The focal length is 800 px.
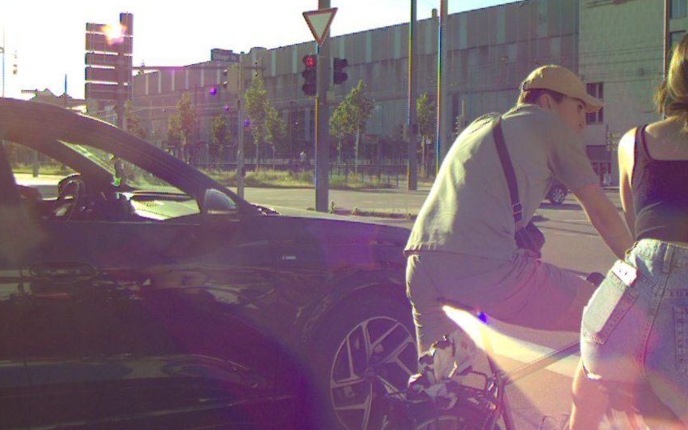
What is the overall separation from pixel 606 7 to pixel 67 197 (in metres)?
74.4

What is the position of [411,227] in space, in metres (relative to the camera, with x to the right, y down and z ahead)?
(0.21, 0.03, 2.60)

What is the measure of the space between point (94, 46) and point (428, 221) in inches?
1236

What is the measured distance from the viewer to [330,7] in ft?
52.2

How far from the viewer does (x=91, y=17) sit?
31.4 meters

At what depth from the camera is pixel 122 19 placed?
3216 cm

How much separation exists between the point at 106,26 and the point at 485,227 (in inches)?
1257

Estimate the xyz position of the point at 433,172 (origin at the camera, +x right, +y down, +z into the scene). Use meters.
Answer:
(0.29, -0.14, 2.68)

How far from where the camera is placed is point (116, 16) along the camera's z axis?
3209cm

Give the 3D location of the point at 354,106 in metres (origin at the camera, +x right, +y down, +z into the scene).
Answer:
(0.56, -5.80, 43.91)

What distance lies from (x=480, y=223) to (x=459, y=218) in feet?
0.22

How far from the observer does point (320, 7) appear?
1596 cm

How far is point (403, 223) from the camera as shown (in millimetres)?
2660

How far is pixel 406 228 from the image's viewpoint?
2635 millimetres

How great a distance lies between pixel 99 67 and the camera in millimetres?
31890

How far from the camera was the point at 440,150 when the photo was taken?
267 cm

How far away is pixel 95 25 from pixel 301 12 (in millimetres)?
18275

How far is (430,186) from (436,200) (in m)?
0.07
